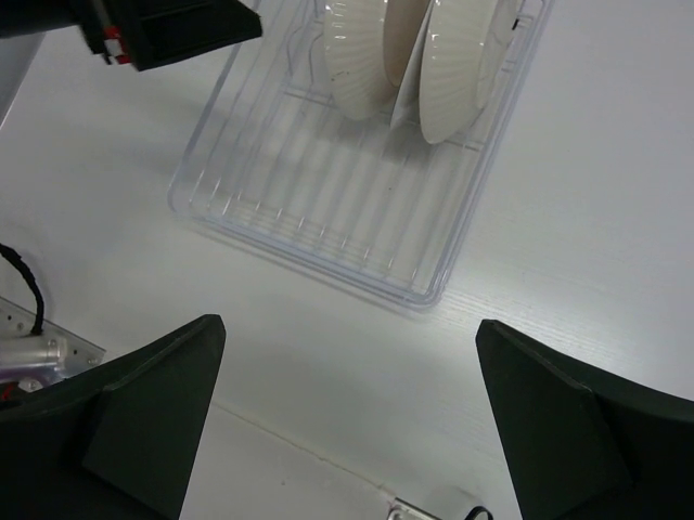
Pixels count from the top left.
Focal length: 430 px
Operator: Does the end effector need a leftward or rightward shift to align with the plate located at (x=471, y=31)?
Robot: Right.
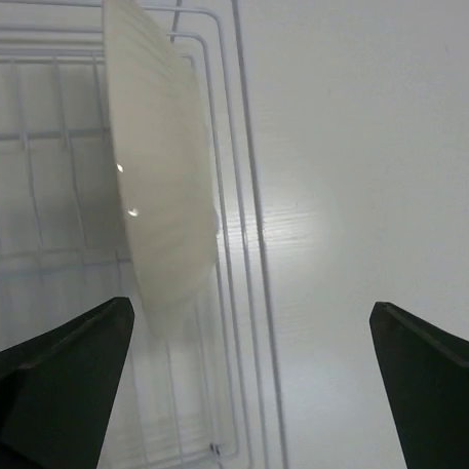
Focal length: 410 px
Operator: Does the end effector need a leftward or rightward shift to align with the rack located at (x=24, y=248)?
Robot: Left.
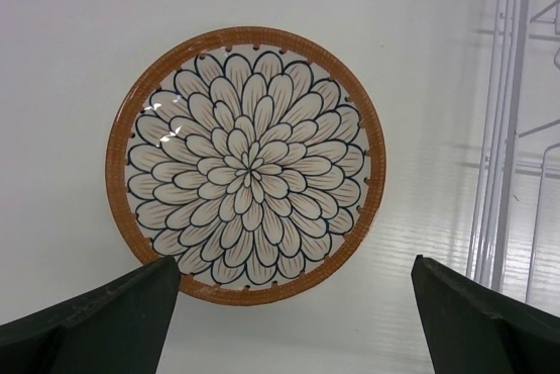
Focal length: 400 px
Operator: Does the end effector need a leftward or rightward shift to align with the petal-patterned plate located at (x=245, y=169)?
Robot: Left.
